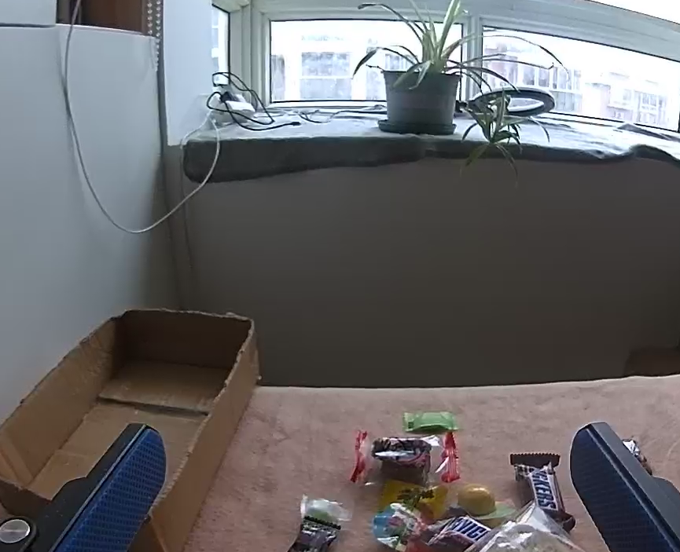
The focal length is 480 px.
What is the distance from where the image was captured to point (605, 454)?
0.281ft

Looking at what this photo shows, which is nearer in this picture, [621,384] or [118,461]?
[118,461]

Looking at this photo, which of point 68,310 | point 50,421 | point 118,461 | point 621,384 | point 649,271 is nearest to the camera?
point 118,461

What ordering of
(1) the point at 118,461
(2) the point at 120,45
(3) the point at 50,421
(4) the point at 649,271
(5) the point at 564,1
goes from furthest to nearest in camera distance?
(5) the point at 564,1 > (4) the point at 649,271 > (2) the point at 120,45 > (3) the point at 50,421 > (1) the point at 118,461

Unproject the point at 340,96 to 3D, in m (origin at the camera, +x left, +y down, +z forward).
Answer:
(0.005, -0.593, 1.522)

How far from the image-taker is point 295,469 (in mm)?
371

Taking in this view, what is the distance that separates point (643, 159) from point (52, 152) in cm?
96.5

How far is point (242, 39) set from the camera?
139.1 cm

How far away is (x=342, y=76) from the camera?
1.495 m

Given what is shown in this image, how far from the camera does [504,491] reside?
34.0cm

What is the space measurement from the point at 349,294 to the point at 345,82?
90.1 centimetres

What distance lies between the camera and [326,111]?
1.301 m

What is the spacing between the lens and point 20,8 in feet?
1.211

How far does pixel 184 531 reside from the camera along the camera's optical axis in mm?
292

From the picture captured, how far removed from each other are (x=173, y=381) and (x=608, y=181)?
0.805 m

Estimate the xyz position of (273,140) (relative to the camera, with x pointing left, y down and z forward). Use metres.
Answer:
(0.114, -0.232, 0.800)

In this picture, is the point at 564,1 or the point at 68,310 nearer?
the point at 68,310

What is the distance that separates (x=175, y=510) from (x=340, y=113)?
1.151 meters

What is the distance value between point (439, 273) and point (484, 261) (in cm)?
8.9

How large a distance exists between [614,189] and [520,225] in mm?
206

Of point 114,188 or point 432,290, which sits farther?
point 432,290

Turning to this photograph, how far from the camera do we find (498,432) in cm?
40.5

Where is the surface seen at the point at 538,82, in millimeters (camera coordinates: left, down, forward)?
(-666, -666, 1453)
